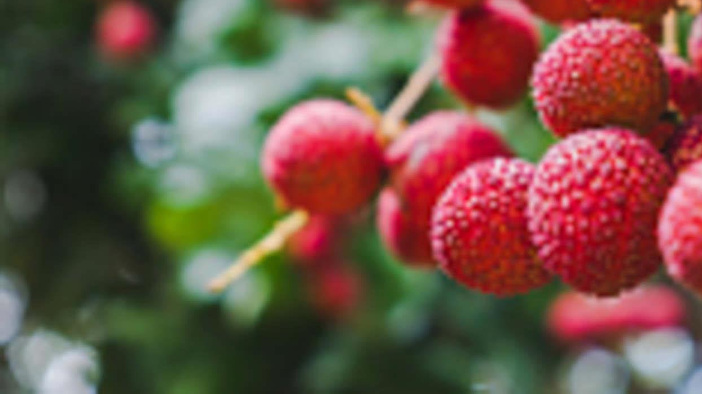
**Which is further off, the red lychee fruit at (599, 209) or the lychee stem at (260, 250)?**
the lychee stem

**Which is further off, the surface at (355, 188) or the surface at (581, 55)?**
the surface at (355, 188)

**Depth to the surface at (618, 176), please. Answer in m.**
around 0.314 m

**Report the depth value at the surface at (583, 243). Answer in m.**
around 0.317 m

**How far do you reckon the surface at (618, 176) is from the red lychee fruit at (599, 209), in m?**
around 0.008 m

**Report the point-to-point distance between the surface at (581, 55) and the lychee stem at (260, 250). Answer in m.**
around 0.103 m

